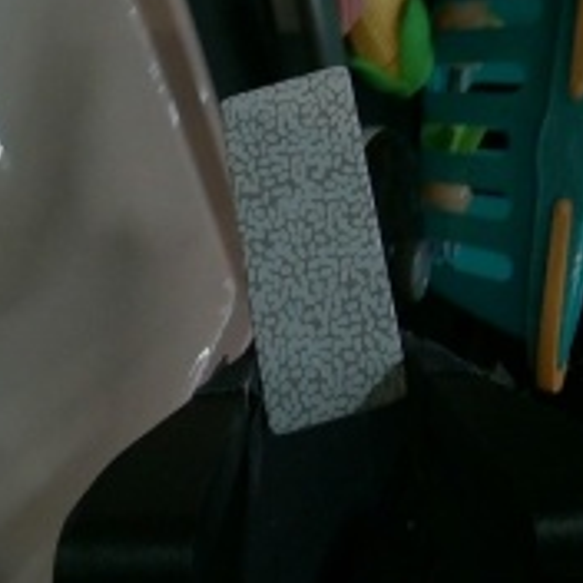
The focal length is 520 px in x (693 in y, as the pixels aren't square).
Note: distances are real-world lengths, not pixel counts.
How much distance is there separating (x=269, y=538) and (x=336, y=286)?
19.9 cm

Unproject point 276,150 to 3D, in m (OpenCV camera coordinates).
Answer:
(-0.004, -0.026, 0.130)

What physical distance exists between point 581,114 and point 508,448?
0.291 metres

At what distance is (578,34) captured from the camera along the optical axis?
12.16 inches

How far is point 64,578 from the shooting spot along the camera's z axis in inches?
2.79

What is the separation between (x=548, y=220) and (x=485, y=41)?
107 mm

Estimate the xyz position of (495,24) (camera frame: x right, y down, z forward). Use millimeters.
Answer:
(141, -139, 358)

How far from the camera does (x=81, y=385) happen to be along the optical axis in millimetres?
176

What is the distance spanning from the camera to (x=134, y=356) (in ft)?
0.638

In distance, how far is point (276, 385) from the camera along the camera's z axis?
0.409 feet

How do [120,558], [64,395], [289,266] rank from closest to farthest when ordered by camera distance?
1. [120,558]
2. [289,266]
3. [64,395]

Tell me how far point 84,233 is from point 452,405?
126mm

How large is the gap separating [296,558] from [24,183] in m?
0.239

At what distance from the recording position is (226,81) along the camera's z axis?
0.222 metres

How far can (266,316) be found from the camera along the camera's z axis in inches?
4.99

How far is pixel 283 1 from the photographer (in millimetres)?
237

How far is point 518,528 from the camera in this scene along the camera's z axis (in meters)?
0.075

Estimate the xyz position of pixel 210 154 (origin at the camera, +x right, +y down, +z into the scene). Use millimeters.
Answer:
(-33, -41, 211)

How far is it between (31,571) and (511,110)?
0.337 meters

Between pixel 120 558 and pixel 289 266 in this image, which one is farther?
pixel 289 266

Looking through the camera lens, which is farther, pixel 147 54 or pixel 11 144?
pixel 147 54

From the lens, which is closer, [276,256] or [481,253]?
[276,256]

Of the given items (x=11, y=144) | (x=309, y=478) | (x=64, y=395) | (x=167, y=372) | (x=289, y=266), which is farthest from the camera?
(x=309, y=478)
